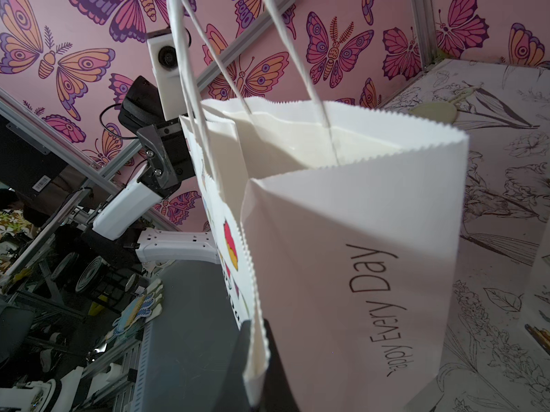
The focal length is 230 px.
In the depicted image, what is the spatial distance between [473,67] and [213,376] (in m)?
0.969

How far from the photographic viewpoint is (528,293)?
1.169 feet

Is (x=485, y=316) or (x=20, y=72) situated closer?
(x=485, y=316)

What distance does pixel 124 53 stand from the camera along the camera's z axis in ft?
1.788

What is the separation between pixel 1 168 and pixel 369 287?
97.3 cm

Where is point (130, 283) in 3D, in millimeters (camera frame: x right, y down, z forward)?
(-565, 280, 854)

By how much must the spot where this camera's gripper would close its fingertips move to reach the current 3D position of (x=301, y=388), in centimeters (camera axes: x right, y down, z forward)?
(2.1, 3.6, 2.3)

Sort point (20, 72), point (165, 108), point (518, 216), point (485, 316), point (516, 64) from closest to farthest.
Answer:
point (165, 108) < point (485, 316) < point (518, 216) < point (20, 72) < point (516, 64)

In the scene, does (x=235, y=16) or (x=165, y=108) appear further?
(x=235, y=16)

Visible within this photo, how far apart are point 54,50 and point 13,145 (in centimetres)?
32.4

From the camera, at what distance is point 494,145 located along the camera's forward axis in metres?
0.502

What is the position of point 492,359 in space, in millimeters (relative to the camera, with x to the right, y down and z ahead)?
(286, 190, 340)

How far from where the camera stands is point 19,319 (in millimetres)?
1802

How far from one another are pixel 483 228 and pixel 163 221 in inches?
33.40

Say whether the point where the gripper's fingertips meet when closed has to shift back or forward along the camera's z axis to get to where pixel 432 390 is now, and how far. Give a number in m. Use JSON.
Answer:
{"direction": "forward", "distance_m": 0.254}

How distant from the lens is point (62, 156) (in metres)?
0.592

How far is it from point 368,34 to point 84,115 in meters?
0.836

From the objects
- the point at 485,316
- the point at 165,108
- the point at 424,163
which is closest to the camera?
the point at 424,163

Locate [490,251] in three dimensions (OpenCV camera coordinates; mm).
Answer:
(343, 68, 408)

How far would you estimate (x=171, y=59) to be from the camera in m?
0.221

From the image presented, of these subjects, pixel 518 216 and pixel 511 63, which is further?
pixel 511 63

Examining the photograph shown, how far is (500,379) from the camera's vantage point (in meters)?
0.327

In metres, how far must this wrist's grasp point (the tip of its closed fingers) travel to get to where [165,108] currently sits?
0.246

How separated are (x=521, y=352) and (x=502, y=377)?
1.56 inches

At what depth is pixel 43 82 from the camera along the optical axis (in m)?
0.521

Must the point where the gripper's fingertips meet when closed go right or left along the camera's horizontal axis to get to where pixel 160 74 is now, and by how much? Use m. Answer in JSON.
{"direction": "left", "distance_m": 0.110}

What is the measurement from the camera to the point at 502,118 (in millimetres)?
525
